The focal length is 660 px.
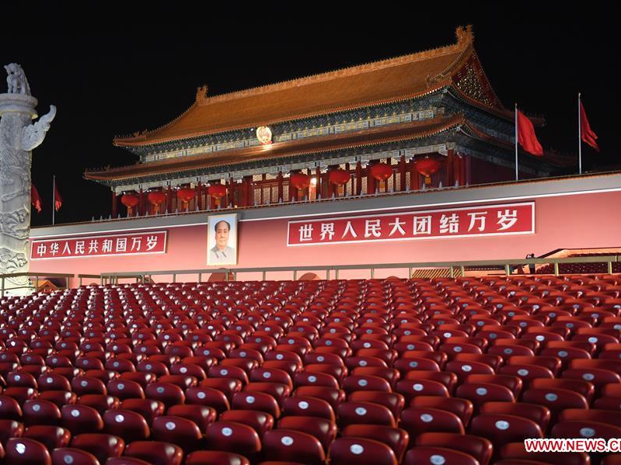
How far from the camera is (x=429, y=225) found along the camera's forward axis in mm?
13884

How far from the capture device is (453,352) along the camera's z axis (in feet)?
16.7

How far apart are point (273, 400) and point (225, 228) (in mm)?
12925

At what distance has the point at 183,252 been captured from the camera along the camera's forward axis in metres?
17.3

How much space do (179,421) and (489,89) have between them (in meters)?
17.6

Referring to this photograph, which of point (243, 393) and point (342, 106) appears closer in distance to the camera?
point (243, 393)

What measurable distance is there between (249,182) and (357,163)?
3797mm

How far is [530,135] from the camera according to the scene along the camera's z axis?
1385 cm

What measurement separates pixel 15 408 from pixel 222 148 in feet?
56.5

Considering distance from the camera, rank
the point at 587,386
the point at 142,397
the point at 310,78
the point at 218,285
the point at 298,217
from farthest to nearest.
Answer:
the point at 310,78 > the point at 298,217 > the point at 218,285 > the point at 142,397 > the point at 587,386

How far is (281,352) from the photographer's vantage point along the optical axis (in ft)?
17.5

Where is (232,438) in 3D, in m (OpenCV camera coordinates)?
(-0.40, 1.05, 3.35)

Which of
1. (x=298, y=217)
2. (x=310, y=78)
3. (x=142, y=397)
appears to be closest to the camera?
(x=142, y=397)

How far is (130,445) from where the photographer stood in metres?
3.18

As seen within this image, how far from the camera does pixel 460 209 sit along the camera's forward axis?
13510 millimetres

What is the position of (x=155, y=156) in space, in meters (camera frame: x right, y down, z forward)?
(-5.31, -2.61, 22.55)

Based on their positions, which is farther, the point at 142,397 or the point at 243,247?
the point at 243,247

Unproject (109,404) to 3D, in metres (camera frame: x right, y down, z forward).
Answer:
(-1.29, 1.10, 4.19)

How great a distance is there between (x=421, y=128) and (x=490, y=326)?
36.5 feet

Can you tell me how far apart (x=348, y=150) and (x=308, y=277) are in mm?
4310

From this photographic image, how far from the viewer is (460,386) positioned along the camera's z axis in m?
3.90

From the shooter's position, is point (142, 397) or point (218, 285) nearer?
point (142, 397)

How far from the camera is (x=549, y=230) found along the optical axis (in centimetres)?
1243
